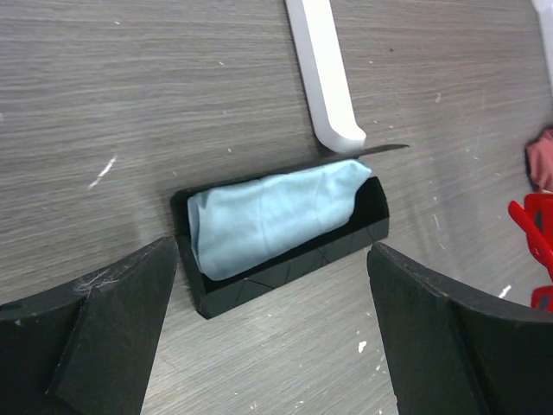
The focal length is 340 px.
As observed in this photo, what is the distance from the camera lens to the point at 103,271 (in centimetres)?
10.1

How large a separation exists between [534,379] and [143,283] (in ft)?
0.34

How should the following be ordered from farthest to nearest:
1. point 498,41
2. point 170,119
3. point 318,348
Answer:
1. point 498,41
2. point 318,348
3. point 170,119

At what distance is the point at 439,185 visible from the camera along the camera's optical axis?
35.7 centimetres

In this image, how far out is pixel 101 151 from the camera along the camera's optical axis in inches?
7.82

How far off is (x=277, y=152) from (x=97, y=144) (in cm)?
12.4

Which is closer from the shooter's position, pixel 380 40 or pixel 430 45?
pixel 380 40

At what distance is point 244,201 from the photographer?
216 millimetres

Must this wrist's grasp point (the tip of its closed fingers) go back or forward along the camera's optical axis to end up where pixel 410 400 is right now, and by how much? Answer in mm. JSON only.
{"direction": "back", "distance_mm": 48}

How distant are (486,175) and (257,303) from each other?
33.1cm

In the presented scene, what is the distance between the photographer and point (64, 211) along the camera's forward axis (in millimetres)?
187

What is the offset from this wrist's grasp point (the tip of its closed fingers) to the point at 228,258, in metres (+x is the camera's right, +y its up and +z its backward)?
(-0.030, -0.017, -0.080)

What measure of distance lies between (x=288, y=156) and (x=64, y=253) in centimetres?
16.3

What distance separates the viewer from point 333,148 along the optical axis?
26.1 cm

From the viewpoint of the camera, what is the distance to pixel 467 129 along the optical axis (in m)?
0.39

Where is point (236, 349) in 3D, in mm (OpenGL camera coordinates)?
(-28, -97, -232)

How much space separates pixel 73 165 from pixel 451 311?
0.20 m

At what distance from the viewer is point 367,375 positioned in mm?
289

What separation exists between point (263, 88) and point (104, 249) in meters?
0.16

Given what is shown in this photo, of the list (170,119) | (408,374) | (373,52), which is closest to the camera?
(408,374)

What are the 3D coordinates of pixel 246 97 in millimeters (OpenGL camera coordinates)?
(-22, 83, -250)

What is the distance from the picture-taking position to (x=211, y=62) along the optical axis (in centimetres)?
23.8

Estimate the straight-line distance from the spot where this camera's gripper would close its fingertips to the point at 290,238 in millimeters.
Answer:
105

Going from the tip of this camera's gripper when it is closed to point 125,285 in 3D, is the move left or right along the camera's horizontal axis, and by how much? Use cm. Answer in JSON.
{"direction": "left", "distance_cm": 4.2}

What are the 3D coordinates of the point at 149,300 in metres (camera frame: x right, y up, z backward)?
(-0.044, -0.032, -0.117)

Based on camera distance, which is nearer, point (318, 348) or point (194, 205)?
point (194, 205)

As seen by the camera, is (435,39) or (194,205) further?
(435,39)
